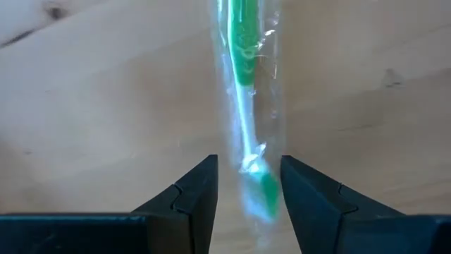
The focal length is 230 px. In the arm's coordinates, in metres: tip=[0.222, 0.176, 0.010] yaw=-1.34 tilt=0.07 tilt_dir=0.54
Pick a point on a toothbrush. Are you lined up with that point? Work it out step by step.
Toothbrush: pixel (261, 196)
Where the gripper would land: (247, 165)
Error right in the image ≈ 0.008 m
Error up in the image ≈ -0.019 m
Image right, in the arm's axes = (cos(yaw), sin(yaw)) = (cos(-1.34), sin(-1.34)) = (0.229, -0.973)
Image up, in the arm's axes = (-sin(yaw), cos(yaw)) = (0.973, 0.229)
Move = error right × image right + error up × image up = 0.008 × (0.229, -0.973) + (-0.019) × (0.973, 0.229) = (-0.017, -0.012) m
Goal = tip + move = (0.222, 0.176) + (-0.017, -0.012) = (0.205, 0.164) m
Length of the move = √((-0.017)² + (-0.012)²) = 0.021 m
Lined up (within 0.02 m)? 0.021 ≥ 0.02, so no
